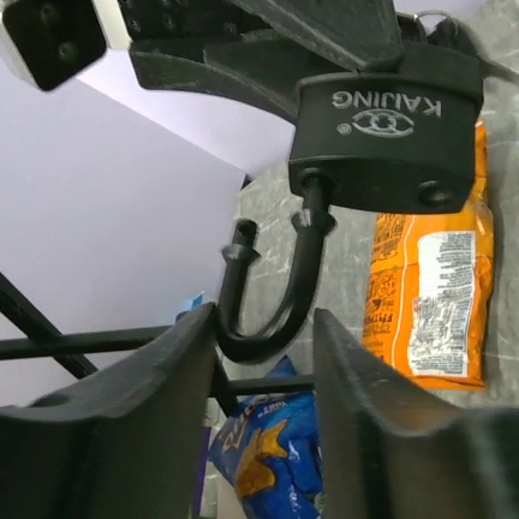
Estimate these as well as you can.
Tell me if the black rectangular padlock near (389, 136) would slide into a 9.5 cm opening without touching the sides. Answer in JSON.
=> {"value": true}
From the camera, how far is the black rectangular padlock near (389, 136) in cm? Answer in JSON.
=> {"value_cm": 13.0}
